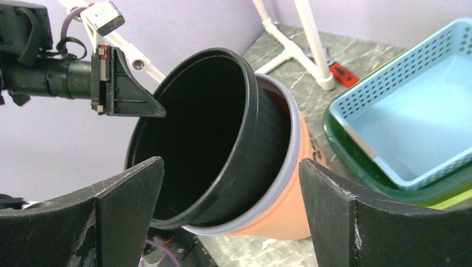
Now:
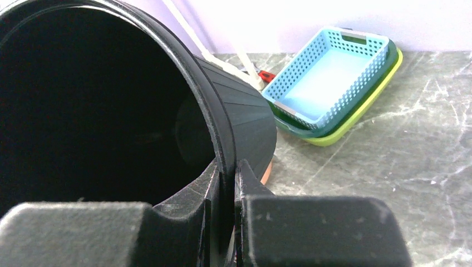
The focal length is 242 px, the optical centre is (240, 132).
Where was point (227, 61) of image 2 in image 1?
[291, 38]
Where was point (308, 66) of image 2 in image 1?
[409, 75]
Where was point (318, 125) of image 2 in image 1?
[409, 188]
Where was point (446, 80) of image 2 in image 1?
out of view
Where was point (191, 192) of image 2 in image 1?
on the gripper
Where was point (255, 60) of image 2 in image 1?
[329, 44]
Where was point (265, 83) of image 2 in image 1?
[337, 82]
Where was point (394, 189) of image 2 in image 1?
out of view
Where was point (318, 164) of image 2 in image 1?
hidden
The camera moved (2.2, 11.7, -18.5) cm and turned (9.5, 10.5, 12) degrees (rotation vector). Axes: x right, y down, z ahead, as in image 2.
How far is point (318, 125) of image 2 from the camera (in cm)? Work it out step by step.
Match in image 1: (409, 188)
Lens distortion: small
Without the rotation = (409, 188) rotated by (-9.5, -10.5, -12) degrees = (366, 193)
Shift in y = 193 - 125 = 68 px
Pixels from centre = 193 - 132 = 61 px
Depth = (focal length · move down - pixels from centre · move ahead) / shift = (242 · 11.7 - 61 · (-18.5)) / 68 = (2831.4 - (-1128.5)) / 68 = 3959.9 / 68 = 58.2 cm
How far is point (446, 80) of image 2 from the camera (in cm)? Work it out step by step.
Match in image 1: out of view, so can't triangulate
Estimated depth ≈ 60.8 cm
